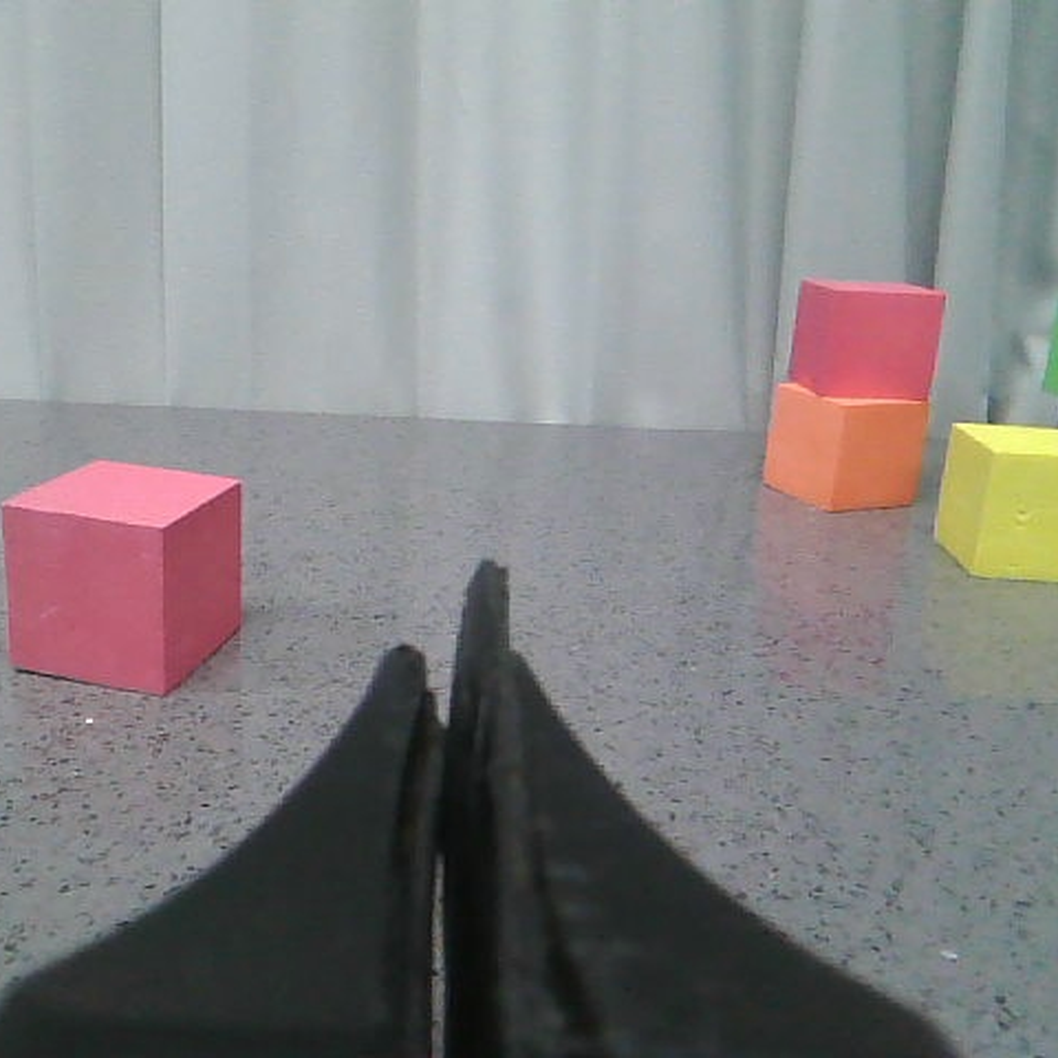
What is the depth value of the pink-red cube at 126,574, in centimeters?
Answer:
35.8 centimeters
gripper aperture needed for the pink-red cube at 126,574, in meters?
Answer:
0.081 meters
